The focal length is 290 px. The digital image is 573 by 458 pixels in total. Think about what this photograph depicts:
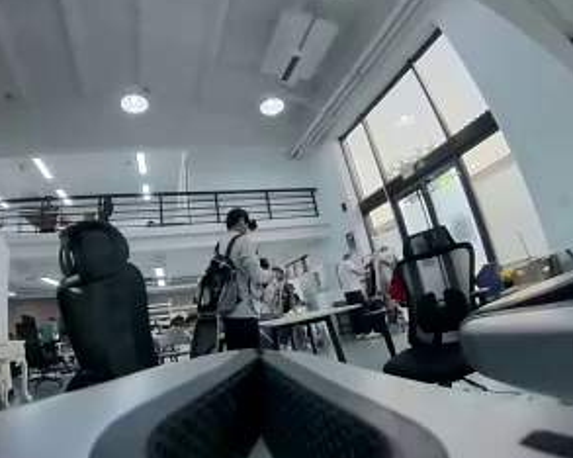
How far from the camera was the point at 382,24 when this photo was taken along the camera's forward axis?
4.208 meters

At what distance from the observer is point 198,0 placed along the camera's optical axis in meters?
3.808

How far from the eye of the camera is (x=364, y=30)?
4.629 metres

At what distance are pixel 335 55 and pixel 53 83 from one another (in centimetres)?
564.8

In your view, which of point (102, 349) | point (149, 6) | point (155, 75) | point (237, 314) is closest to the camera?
point (102, 349)

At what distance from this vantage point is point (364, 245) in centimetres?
621.6

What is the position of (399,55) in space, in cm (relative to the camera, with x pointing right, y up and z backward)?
(213.5, 313.0, -476.5)

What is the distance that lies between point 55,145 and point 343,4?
611.8 cm

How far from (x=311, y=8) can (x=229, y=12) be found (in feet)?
4.659

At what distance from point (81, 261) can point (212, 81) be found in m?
5.630

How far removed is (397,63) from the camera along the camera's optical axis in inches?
194.33

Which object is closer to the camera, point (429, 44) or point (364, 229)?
point (429, 44)

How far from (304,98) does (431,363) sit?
6023 millimetres

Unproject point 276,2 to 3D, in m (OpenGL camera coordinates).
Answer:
(-0.099, 3.739, -4.110)

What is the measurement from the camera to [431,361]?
1439 mm

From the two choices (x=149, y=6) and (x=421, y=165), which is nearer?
(x=149, y=6)

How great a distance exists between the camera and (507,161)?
11.945ft

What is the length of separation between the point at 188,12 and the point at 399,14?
346.8 centimetres

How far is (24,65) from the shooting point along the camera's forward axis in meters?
3.723

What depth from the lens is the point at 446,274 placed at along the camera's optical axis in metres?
1.723

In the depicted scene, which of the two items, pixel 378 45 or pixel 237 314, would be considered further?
pixel 378 45

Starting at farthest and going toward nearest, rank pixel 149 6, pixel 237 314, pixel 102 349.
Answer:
pixel 149 6 > pixel 237 314 > pixel 102 349

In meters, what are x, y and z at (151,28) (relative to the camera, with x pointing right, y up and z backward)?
(-2.234, 3.378, -4.019)
